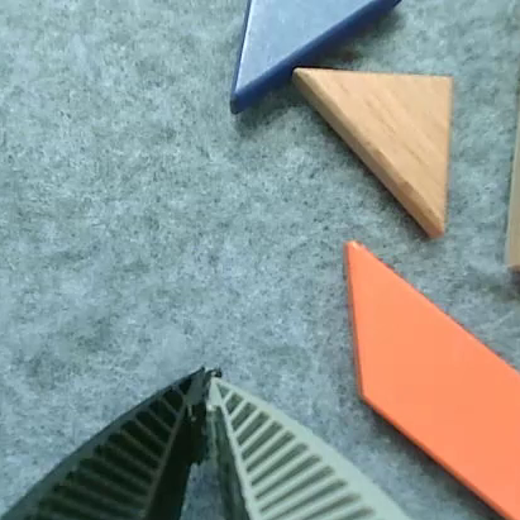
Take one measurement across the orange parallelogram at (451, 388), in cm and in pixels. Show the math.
True span ≈ 2.5 cm
Edge pixels: (410, 438), (485, 347)
Apparent span = √((485 − 410)² + (438 − 347)²) = 118 px
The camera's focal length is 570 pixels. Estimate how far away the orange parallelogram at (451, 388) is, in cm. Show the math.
Depth = focal length × true span / apparent span = 570 × 2.5 / 118 = 12.1 cm
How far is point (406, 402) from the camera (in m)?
0.12
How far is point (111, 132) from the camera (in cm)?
13.6
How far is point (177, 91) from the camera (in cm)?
13.6
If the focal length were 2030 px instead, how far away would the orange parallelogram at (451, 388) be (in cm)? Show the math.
Depth = focal length × true span / apparent span = 2030 × 2.5 / 118 = 43.0 cm
